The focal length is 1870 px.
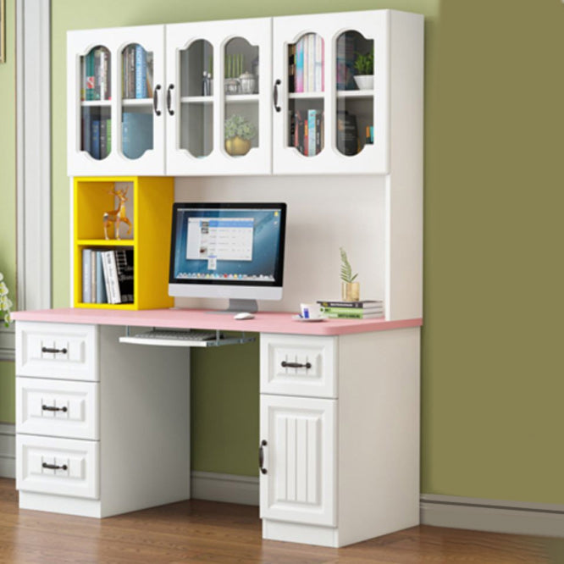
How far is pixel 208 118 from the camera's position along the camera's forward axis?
723 centimetres

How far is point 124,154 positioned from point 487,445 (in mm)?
1859

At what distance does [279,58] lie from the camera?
6.97 meters

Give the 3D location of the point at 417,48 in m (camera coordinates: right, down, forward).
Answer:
(0.50, -0.86, 6.91)

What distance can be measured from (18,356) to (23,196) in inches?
49.5

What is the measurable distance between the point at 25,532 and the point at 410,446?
146 centimetres

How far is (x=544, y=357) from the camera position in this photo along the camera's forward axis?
22.3 ft

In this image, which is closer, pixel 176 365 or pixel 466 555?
pixel 466 555

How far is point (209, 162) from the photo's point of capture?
284 inches

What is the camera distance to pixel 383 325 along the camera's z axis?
6.73 metres

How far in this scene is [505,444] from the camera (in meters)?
6.94

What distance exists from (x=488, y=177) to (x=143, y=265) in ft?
4.98

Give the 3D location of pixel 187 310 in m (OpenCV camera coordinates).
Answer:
(-0.39, 0.12, 7.68)

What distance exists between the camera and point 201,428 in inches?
310

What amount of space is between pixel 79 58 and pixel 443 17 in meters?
1.58

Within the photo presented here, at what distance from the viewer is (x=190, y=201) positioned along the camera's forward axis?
7788mm

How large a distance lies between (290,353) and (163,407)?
1276mm

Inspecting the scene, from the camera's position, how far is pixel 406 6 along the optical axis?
278 inches

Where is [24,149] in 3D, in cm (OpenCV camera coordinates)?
(-115, -60, 840)
